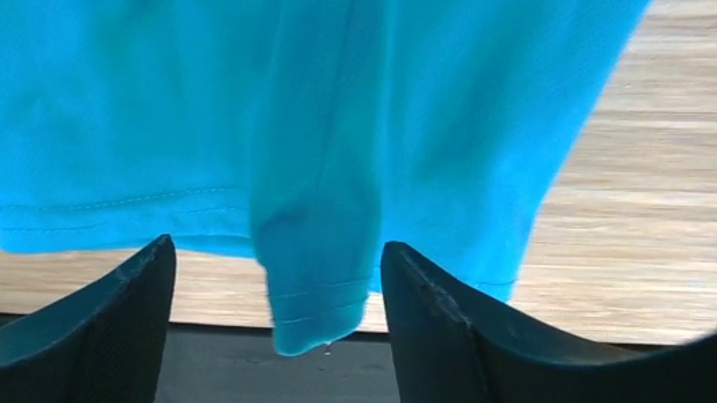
<question>From the tips of the fingers, how far forward along the approach axis is the teal t-shirt located at [296, 65]?</question>
<answer>38 millimetres along the approach axis.</answer>
<question>How far laterally do the gripper fingers have to travel to be aligned with the teal t-shirt located at [296, 65]?</question>
<answer>Approximately 5 millimetres to the right.</answer>
